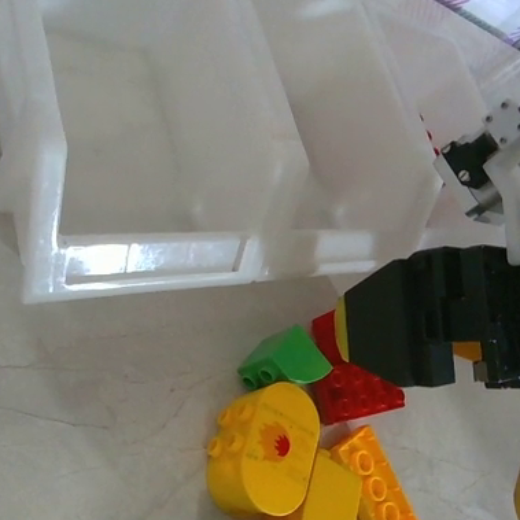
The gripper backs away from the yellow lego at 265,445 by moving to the left.
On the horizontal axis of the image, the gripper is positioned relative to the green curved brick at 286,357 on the left.
